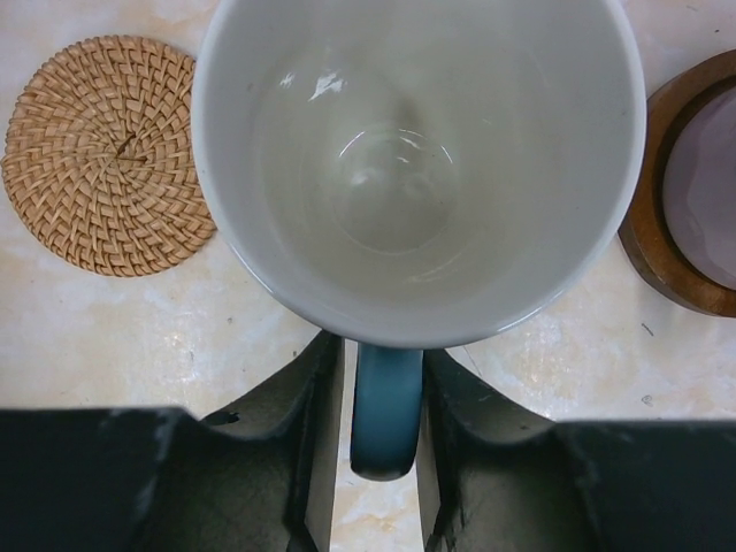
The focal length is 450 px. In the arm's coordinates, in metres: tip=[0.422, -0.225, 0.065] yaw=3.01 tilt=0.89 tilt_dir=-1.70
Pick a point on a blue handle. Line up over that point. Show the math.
Blue handle: pixel (385, 408)
Spot straight below the gripper: (376, 334)
Gap right in the image ~ 0.002 m
Gap up in the image ~ -0.010 m
Image right, in the arm's axes = (cos(yaw), sin(yaw)) = (cos(3.01), sin(3.01)) = (-0.991, 0.131)
Image up, in the arm's axes = (-sin(yaw), cos(yaw)) = (-0.131, -0.991)
Move = gap right * image right + gap up * image up = 0.002 * (-0.991, 0.131) + (-0.010) * (-0.131, -0.991) = (-0.001, 0.010) m
Target = tip + move = (0.422, -0.225) + (-0.001, 0.010) = (0.421, -0.215) m
Length of the move = sqrt((-0.001)**2 + 0.010**2) = 0.010 m
Lined up to begin with (within 0.02 m)? 0.010 < 0.02, so yes
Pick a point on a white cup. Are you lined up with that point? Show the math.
White cup: pixel (414, 161)
Spot straight below the gripper: (376, 334)
Gap right in the image ~ 0.013 m
Gap up in the image ~ 0.059 m
Image right, in the arm's axes = (cos(yaw), sin(yaw)) = (cos(3.01), sin(3.01)) = (-0.991, 0.131)
Image up, in the arm's axes = (-sin(yaw), cos(yaw)) = (-0.131, -0.991)
Move = gap right * image right + gap up * image up = 0.013 * (-0.991, 0.131) + 0.059 * (-0.131, -0.991) = (-0.021, -0.057) m
Target = tip + move = (0.422, -0.225) + (-0.021, -0.057) = (0.401, -0.282) m
Length of the move = sqrt((-0.021)**2 + (-0.057)**2) = 0.061 m
Lined up (within 0.02 m)? 0.061 >= 0.02, so no
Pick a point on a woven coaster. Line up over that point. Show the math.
Woven coaster: pixel (109, 154)
Spot straight below the gripper: (376, 334)
Gap right in the image ~ -0.110 m
Gap up in the image ~ 0.069 m
Image right, in the arm's axes = (cos(yaw), sin(yaw)) = (cos(3.01), sin(3.01)) = (-0.991, 0.131)
Image up, in the arm's axes = (-sin(yaw), cos(yaw)) = (-0.131, -0.991)
Move = gap right * image right + gap up * image up = -0.110 * (-0.991, 0.131) + 0.069 * (-0.131, -0.991) = (0.100, -0.083) m
Target = tip + move = (0.422, -0.225) + (0.100, -0.083) = (0.522, -0.308) m
Length of the move = sqrt(0.100**2 + (-0.083)**2) = 0.130 m
Lined up to begin with (within 0.02 m)? 0.130 >= 0.02, so no
